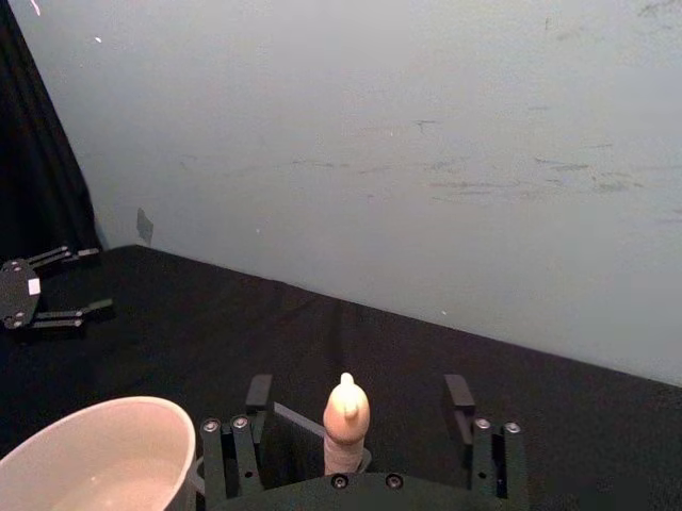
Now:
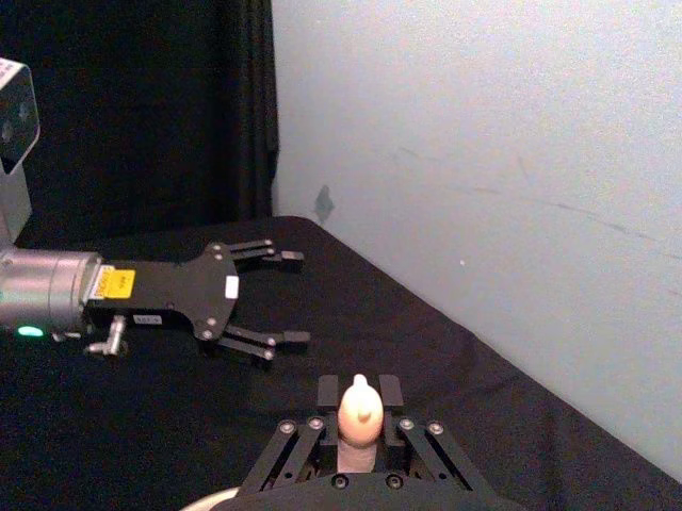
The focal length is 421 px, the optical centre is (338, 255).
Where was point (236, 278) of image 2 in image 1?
[36, 279]
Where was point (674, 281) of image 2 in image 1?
[366, 188]
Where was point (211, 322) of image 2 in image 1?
[19, 314]
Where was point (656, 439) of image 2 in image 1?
[400, 298]
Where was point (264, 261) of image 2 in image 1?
[64, 263]
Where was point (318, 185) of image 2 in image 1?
[134, 211]
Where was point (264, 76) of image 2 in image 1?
[49, 125]
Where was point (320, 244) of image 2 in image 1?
[148, 260]
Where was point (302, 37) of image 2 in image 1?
[72, 82]
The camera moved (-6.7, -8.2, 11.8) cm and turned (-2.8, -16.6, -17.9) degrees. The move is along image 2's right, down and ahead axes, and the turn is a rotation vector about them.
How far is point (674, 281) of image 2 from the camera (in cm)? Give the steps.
In image 1: (366, 188)
Lens distortion: small
With the camera's turn undone = (366, 188) rotated by (2.8, 16.6, 17.9) degrees = (518, 194)
Shift in x = 518 - 674 = -156 px
Pixels from centre = 518 - 338 = 180 px
Depth = (focal length * move right - pixels from centre * move ahead) / shift = (421 * (-6.7) - 180 * 11.8) / (-156) = (-2820.7 - 2124) / (-156) = -4944.7 / (-156) = 31.7 cm
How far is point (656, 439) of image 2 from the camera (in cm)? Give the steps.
In image 1: (400, 298)
Lens distortion: small
With the camera's turn undone = (400, 298) rotated by (2.8, 16.6, 17.9) degrees = (516, 319)
Shift in x = 516 - 656 = -140 px
Pixels from centre = 516 - 338 = 178 px
Depth = (focal length * move right - pixels from centre * move ahead) / shift = (421 * (-6.7) - 178 * 11.8) / (-140) = (-2820.7 - 2100.4) / (-140) = -4921.1 / (-140) = 35.2 cm
